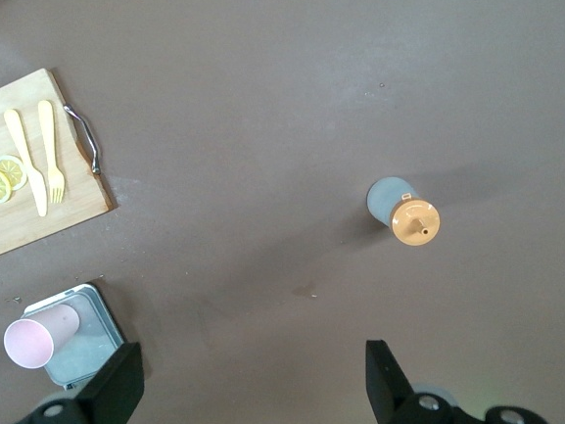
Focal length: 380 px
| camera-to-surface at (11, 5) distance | 58 centimetres |
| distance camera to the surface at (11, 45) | 59 centimetres |
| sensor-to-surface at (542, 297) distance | 59 centimetres |
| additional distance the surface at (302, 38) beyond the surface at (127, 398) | 41 centimetres |
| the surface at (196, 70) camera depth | 57 centimetres |
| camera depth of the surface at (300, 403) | 67 centimetres |
